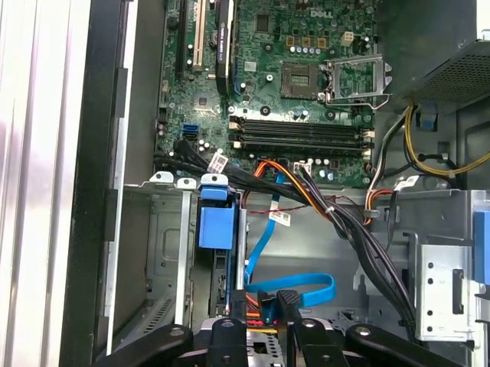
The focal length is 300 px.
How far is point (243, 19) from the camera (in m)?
0.352
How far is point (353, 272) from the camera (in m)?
0.353
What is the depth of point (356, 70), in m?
0.350
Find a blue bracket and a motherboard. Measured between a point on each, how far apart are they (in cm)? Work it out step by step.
Blue bracket: at (480, 217), depth ≈ 19.1 cm
Motherboard: at (259, 87), depth ≈ 34.7 cm
Difference across the image ≈ 18.9 cm
Depth difference = 34.7 - 19.1 = 15.6 cm
Straight-line distance = √(difference across the image² + depth difference²) = √(18.9² + 15.6²) = 24.5 cm
